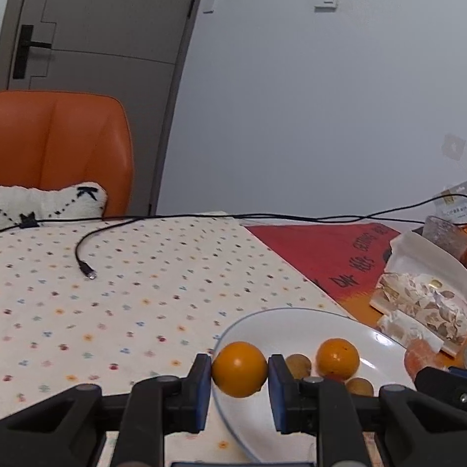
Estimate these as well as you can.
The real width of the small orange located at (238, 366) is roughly 22 mm.
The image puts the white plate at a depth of 332 mm.
